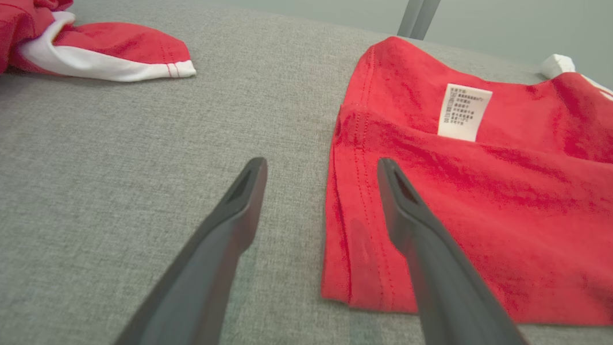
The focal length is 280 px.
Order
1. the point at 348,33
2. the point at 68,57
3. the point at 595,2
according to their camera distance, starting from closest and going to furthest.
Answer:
the point at 68,57
the point at 348,33
the point at 595,2

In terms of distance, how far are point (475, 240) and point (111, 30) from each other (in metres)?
0.257

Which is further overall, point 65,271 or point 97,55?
point 97,55

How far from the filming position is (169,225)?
12.5cm

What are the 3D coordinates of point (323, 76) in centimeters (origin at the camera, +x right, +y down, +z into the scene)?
(1.4, -7.4, 21.2)

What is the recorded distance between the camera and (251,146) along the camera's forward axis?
157mm

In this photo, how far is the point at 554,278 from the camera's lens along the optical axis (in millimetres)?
121

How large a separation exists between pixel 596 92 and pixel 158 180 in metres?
0.303

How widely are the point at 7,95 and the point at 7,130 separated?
3.4cm

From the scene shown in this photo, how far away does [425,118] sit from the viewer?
180 mm

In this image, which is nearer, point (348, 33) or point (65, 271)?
point (65, 271)

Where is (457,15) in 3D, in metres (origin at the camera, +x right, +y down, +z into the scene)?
(0.328, -0.338, 0.567)

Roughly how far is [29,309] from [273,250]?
9.0cm

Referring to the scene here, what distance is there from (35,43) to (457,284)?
241mm

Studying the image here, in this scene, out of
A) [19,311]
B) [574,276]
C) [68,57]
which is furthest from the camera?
[68,57]

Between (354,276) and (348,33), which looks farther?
(348,33)

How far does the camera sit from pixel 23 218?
0.388 ft

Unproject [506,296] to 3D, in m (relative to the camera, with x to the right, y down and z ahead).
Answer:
(0.086, 0.053, 0.119)

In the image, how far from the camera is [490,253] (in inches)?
4.97

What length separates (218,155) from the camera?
150 millimetres

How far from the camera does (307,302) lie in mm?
114

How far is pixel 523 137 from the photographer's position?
18.3 cm

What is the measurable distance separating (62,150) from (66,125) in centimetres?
1.8
